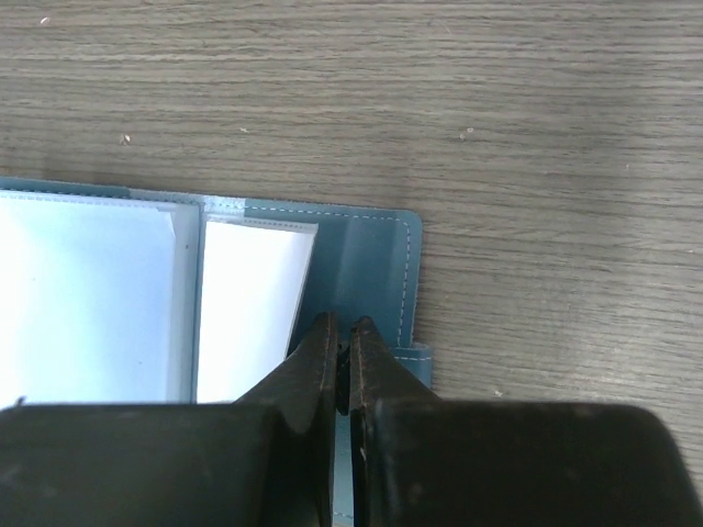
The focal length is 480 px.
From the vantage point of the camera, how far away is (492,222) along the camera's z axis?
145mm

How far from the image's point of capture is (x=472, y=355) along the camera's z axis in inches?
5.89

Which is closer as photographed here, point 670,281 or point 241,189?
point 670,281

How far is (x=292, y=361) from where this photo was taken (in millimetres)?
102

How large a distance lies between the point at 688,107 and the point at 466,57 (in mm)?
63

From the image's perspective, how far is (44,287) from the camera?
0.130 meters

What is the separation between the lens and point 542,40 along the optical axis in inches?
5.45

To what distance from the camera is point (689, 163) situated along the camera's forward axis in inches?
5.24

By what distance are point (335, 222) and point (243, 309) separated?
41 millimetres

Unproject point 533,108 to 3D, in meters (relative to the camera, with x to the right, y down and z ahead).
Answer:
(0.054, -0.046, 0.140)

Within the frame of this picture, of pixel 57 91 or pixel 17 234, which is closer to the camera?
pixel 17 234

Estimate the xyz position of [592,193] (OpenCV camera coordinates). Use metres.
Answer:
(0.071, -0.020, 0.139)

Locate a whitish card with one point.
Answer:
(249, 302)

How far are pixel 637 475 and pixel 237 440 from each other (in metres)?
0.027

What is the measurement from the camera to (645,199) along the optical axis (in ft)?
0.446

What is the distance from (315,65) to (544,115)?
7.2cm

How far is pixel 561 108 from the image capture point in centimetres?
13.9
